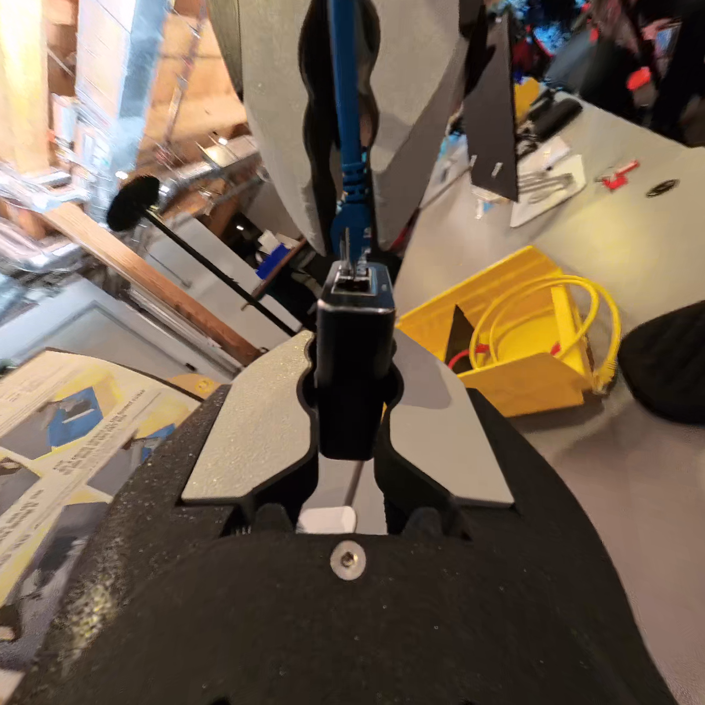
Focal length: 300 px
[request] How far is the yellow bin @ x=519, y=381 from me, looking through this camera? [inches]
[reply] around 12.5 inches
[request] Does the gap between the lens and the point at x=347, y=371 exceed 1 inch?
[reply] yes
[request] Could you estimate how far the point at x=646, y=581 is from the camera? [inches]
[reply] around 8.2 inches
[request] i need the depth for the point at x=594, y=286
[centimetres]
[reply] around 35.6 centimetres
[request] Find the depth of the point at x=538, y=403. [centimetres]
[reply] around 33.7 centimetres
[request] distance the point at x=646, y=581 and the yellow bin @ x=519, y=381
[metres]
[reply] around 0.172 metres
